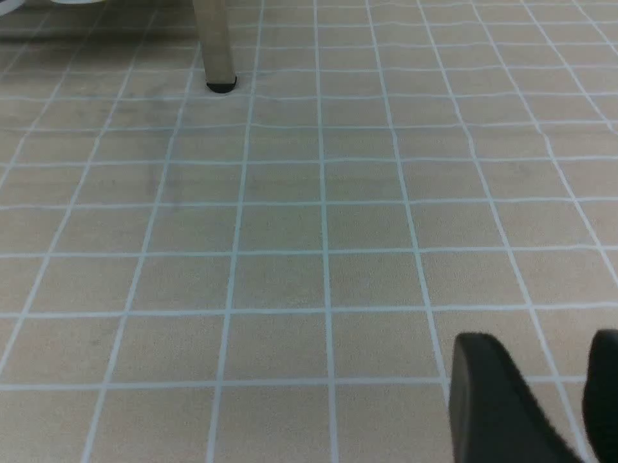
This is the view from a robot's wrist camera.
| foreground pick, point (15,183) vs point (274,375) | Point (274,375). |
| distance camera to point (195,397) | 25.5 centimeters. |
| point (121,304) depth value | 29.3 centimeters. |
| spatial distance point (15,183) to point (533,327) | 31.3 centimeters. |
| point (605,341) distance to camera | 11.1 centimeters. |
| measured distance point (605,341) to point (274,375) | 17.3 centimeters. |
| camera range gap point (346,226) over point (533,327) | 5.2 centimeters. |
